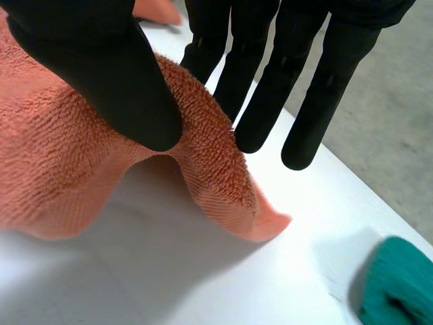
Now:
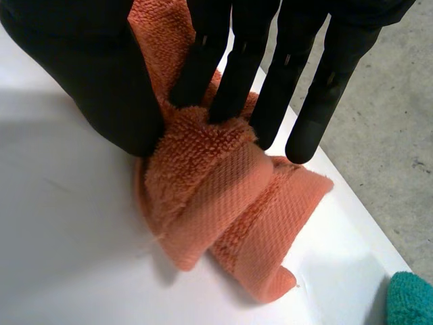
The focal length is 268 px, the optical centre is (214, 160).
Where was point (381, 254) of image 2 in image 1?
[381, 224]
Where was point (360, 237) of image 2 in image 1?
[359, 216]
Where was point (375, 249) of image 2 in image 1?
[374, 222]
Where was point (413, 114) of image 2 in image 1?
[393, 107]
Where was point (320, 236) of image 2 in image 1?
[323, 224]
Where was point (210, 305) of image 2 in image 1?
[262, 272]
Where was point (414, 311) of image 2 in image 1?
[381, 261]
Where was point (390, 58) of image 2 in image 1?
[366, 66]
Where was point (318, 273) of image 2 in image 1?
[322, 248]
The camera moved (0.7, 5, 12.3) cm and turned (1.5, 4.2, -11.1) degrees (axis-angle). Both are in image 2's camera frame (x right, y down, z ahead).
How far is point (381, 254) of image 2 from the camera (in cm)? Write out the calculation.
In image 1: (381, 224)
Lens distortion: small
Without the rotation = (381, 224) rotated by (-1.5, -4.2, 11.1) degrees = (341, 257)
Parallax in x = 341 - 381 = -40 px
Pixels from centre = 341 - 214 = 127 px
Depth = (focal length * move right - pixels from centre * move ahead) / parallax = (268 * 0.7 - 127 * 12.3) / (-40) = (187.6 - 1562.1) / (-40) = -1374.5 / (-40) = 34.4 cm
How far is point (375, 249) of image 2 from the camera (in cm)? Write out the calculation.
In image 1: (374, 222)
Lens distortion: small
Without the rotation = (374, 222) rotated by (-1.5, -4.2, 11.1) degrees = (335, 254)
Parallax in x = 335 - 375 = -40 px
Pixels from centre = 335 - 214 = 121 px
Depth = (focal length * move right - pixels from centre * move ahead) / parallax = (268 * 0.7 - 121 * 12.3) / (-40) = (187.6 - 1488.3) / (-40) = -1300.7 / (-40) = 32.5 cm
